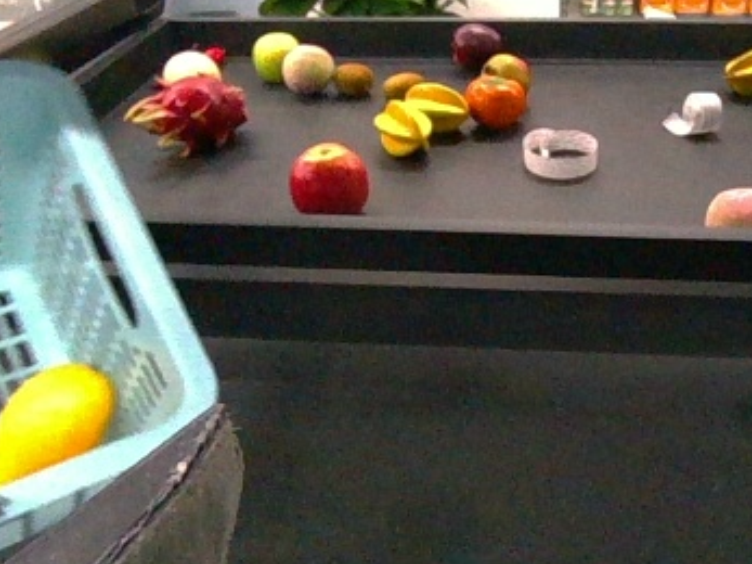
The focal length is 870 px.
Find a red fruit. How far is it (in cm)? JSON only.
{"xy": [200, 111], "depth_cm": 119.6}
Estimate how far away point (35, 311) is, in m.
0.63
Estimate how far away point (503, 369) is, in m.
0.80
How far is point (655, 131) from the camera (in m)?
1.24
